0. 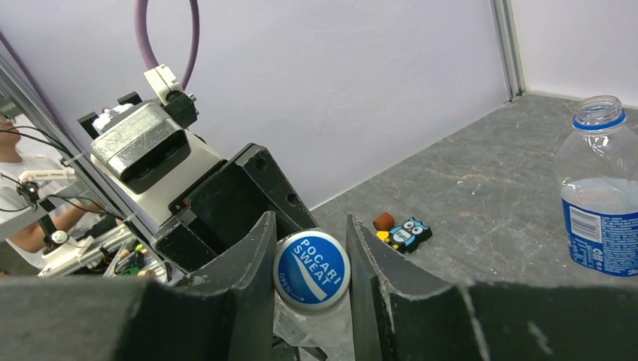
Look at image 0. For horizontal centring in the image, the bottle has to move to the left.
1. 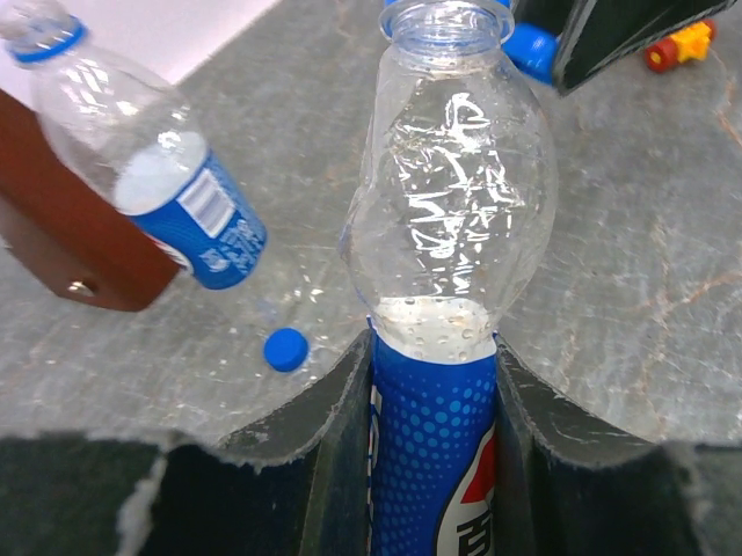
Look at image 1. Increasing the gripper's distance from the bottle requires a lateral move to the right.
